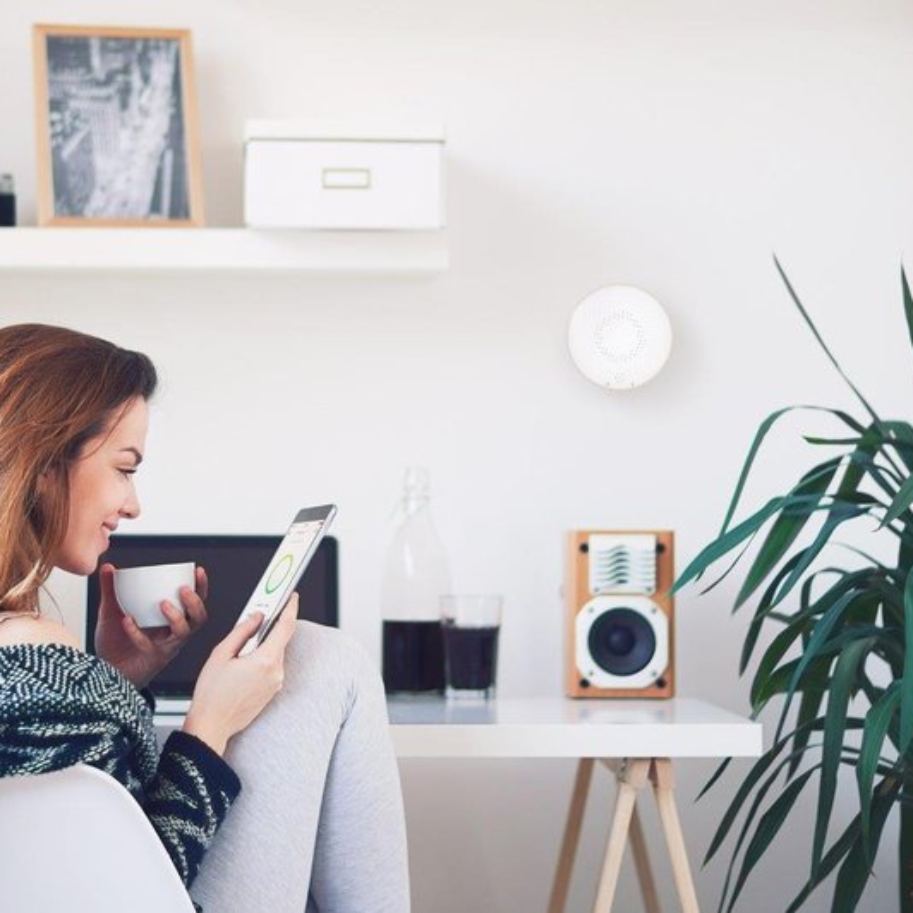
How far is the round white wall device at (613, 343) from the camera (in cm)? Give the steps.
Endpoints: (566, 337), (673, 337)
Physical size ≈ 18.0 cm
Size in the image = 673 − 566 = 107 px
Focal length ≈ 1500 px
Distance from the camera = focal length × physical size ÷ size in the image = 1500 × 18.0 ÷ 107 = 252.3 cm
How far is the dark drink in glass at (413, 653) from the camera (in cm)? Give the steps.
Endpoints: (413, 620), (413, 694)
Physical size ≈ 11.4 cm
Size in the image = 694 − 620 = 74 px
Distance from the camera = focal length × physical size ÷ size in the image = 1500 × 11.4 ÷ 74 = 231.1 cm
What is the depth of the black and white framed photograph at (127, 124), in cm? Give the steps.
Endpoints: (117, 26), (117, 226)
Physical size ≈ 31.8 cm
Size in the image = 226 − 26 = 200 px
Distance from the camera = focal length × physical size ÷ size in the image = 1500 × 31.8 ÷ 200 = 238.5 cm
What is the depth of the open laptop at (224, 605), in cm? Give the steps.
Endpoints: (85, 616), (339, 616)
Physical size ≈ 39.8 cm
Size in the image = 339 − 85 = 254 px
Distance from the camera = focal length × physical size ÷ size in the image = 1500 × 39.8 ÷ 254 = 235.0 cm
